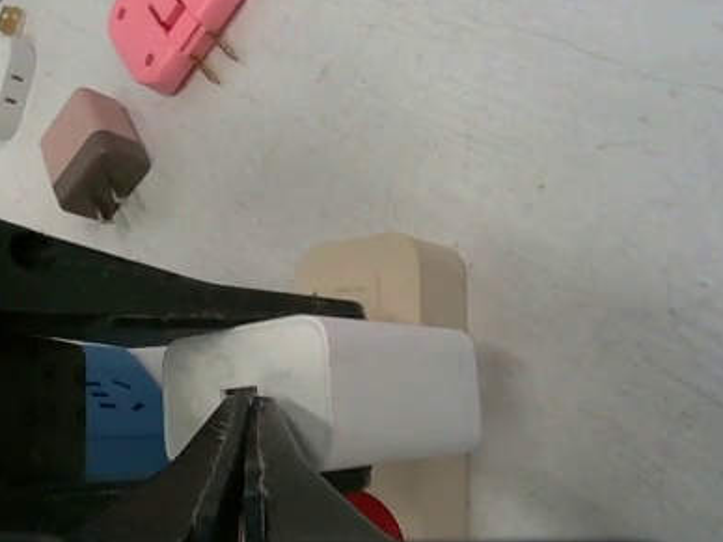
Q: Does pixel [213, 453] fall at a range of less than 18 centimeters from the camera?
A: Yes
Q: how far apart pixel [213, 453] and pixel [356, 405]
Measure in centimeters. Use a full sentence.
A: In the real scene, pixel [213, 453] and pixel [356, 405] are separated by 4.5 centimeters, point to point.
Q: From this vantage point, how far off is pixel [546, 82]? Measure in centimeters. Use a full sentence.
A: The z-distance from the camera to pixel [546, 82] is 22.8 centimeters.
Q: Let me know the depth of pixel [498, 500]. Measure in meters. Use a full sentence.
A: The distance between the lens and pixel [498, 500] is 0.215 meters.
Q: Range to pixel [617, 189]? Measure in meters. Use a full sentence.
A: In camera coordinates, pixel [617, 189] has a depth of 0.212 meters.
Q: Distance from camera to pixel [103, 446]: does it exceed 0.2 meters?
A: Yes
